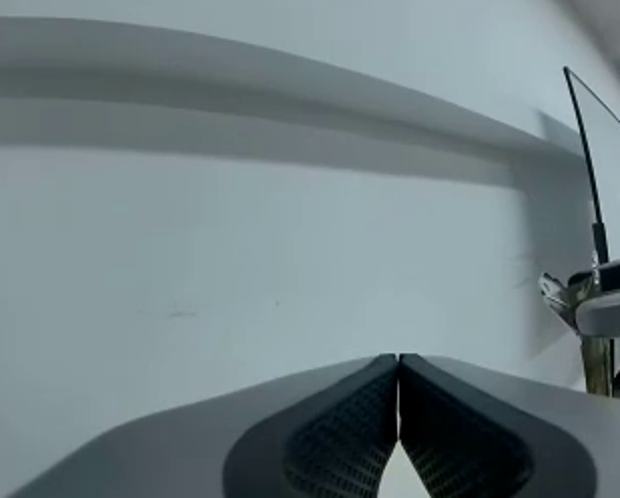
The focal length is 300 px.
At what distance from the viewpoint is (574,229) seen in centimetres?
118.7

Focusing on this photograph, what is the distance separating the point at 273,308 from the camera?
2.018 ft

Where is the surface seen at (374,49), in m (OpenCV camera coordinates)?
(0.118, -0.424, 0.547)

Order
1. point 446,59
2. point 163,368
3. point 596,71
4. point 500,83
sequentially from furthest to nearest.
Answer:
1. point 596,71
2. point 500,83
3. point 446,59
4. point 163,368

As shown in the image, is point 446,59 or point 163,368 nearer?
point 163,368

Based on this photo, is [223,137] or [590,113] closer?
[223,137]

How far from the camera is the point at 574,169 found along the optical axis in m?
1.240

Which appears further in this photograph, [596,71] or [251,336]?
[596,71]

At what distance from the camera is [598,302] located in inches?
5.45

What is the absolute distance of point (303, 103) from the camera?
655 millimetres

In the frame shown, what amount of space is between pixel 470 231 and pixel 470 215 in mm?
53

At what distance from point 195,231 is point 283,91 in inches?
13.37

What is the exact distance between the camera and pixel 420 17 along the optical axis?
0.617 metres

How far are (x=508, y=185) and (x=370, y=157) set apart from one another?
636 millimetres

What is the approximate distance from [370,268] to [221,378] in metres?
0.385

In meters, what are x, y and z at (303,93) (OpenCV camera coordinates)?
(-0.025, -0.337, 0.617)

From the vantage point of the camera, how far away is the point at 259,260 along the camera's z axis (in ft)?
1.996

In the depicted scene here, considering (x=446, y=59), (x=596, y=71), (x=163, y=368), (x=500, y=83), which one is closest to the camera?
(x=163, y=368)

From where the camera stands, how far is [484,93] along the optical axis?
0.695 metres

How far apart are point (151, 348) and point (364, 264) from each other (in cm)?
45.8

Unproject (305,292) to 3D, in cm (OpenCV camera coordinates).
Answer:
(-0.9, 8.9, 64.2)

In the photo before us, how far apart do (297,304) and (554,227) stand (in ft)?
4.020

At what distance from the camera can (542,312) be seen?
39.34 inches
